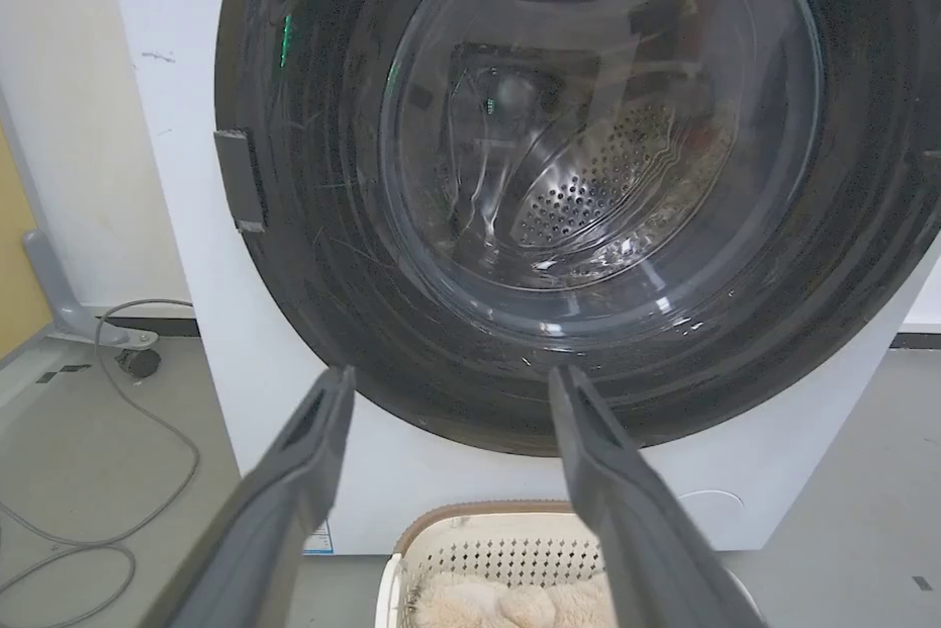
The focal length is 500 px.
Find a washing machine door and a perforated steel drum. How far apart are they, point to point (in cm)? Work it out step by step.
Washing machine door: pixel (386, 334), depth ≈ 39.5 cm
Perforated steel drum: pixel (586, 192), depth ≈ 41.2 cm
Offset across the image ≈ 20.3 cm
Depth offset = 41.2 − 39.5 = 1.7 cm
Distance = √(offset across the image² + depth offset²) = √(20.3² + 1.7²) = 20.4 cm
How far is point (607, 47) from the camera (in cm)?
34.4
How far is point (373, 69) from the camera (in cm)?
31.7
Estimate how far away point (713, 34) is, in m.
0.330
